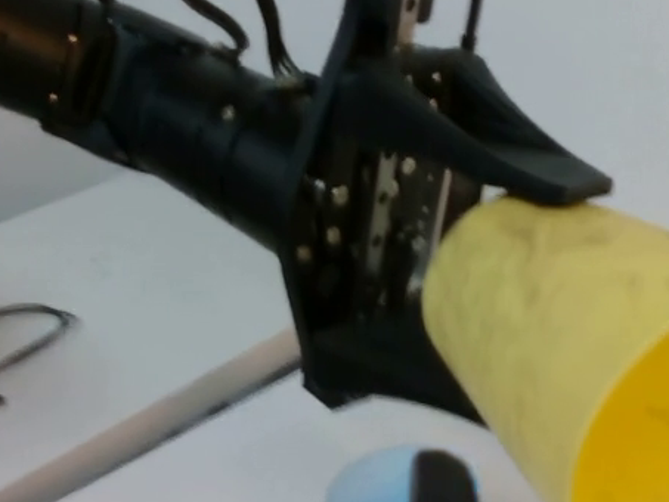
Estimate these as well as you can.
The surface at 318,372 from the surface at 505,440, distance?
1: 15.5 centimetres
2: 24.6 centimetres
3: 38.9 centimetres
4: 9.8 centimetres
4: 9.8 centimetres
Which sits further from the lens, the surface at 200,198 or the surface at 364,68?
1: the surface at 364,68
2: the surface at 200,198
2: the surface at 200,198
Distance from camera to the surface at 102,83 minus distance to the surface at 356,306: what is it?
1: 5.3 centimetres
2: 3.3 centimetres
1: 5.3 centimetres
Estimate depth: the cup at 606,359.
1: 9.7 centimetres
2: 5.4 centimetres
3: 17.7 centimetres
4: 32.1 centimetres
3: 17.7 centimetres
